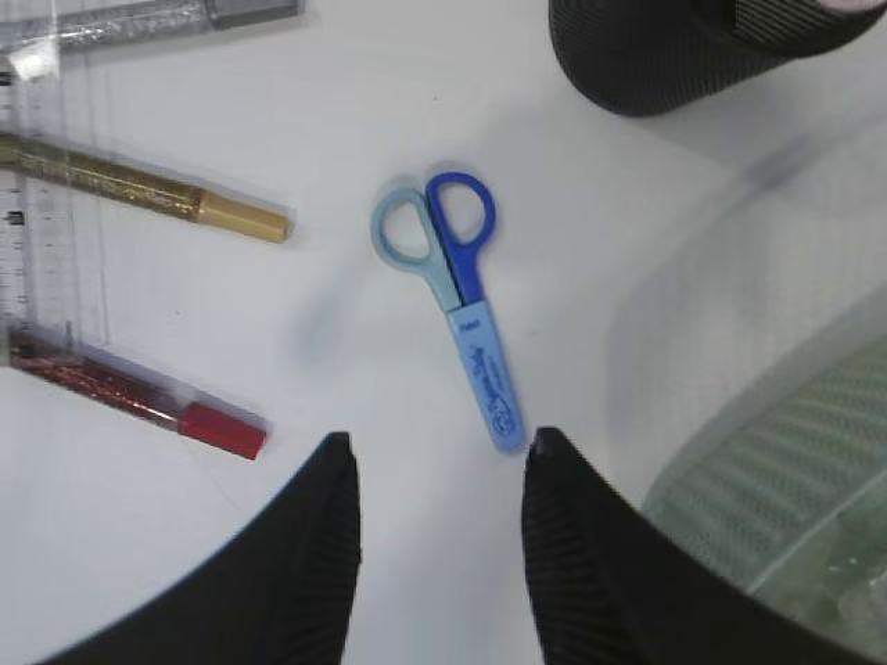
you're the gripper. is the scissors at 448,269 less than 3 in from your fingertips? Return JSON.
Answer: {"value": false}
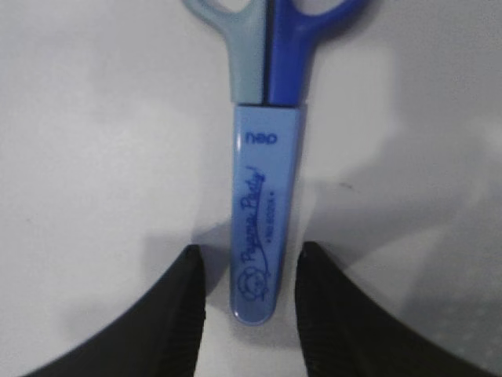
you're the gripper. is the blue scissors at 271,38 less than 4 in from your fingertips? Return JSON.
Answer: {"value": true}
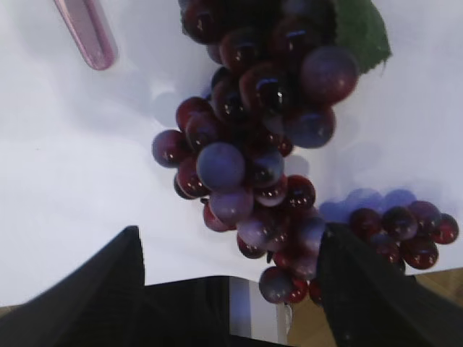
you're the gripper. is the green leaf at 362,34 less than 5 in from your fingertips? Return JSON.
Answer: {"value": true}
